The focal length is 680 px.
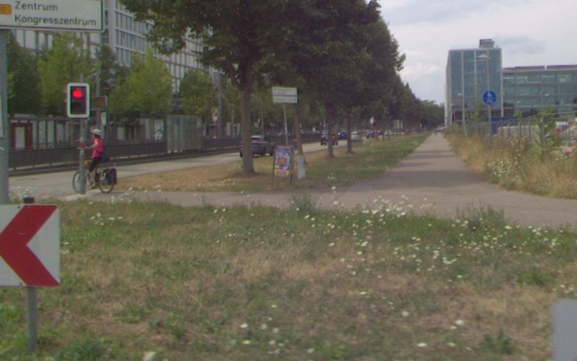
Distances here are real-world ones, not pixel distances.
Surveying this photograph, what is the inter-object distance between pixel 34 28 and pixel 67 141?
77.5 ft

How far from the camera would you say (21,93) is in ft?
233

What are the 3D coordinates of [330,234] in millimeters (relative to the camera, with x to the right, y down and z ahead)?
(667, 802, 10565)

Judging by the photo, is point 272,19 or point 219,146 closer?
point 272,19

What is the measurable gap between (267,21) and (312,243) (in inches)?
550

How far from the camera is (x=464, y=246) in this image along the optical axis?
874cm

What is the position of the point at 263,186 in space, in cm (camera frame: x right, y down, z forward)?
(-69, 14, 2083)

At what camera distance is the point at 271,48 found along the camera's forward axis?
22.0 m

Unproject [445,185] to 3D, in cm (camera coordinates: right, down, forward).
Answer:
(449, 14, 1909)

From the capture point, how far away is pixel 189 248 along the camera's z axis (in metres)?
9.42

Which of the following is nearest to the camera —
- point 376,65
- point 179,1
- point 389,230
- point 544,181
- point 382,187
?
point 389,230

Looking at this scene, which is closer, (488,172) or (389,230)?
(389,230)

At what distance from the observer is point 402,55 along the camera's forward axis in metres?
52.7

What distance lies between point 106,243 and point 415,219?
473cm

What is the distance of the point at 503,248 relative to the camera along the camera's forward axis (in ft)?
27.9

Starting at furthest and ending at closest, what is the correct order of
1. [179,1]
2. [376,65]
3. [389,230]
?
[376,65] > [179,1] > [389,230]

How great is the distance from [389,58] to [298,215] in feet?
109

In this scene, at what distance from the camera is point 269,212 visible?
13.3m

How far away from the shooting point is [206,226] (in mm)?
12164

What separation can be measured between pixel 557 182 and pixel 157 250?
30.8 ft

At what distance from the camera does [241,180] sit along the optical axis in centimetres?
2383

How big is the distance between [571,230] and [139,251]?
5.92m

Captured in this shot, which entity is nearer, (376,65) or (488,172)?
(488,172)
